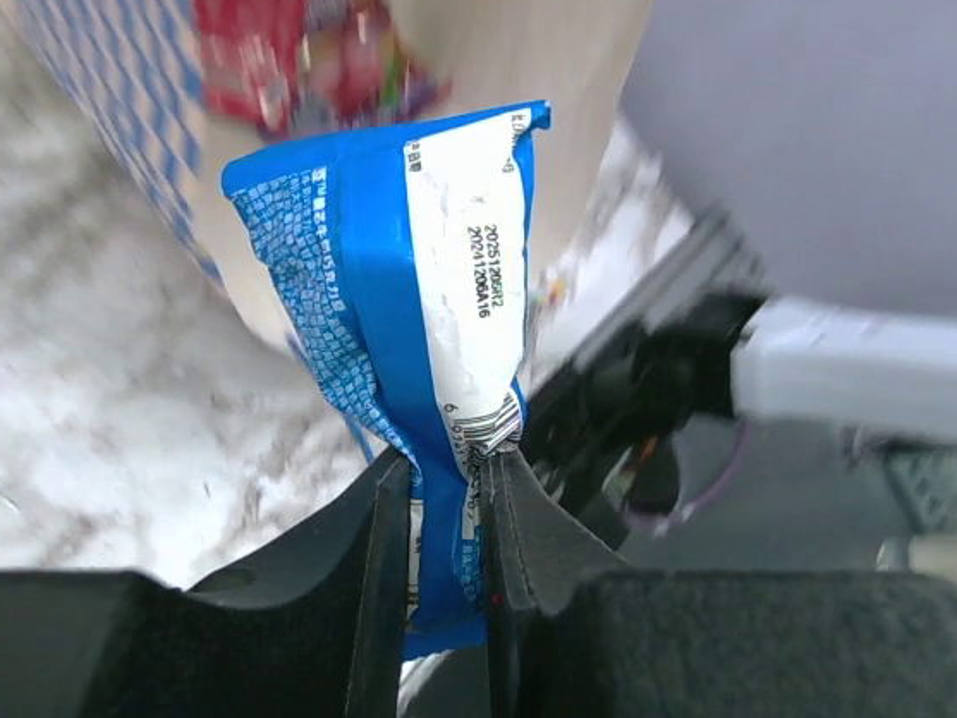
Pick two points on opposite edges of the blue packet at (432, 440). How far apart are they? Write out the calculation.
Physical size ≈ 9.8 cm
Opposite edges: (383, 128), (464, 644)
Apparent size = √((464 - 383)² + (644 - 128)²) = 522 px
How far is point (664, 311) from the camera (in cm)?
61.5
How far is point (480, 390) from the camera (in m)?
0.121
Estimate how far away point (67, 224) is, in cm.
35.0
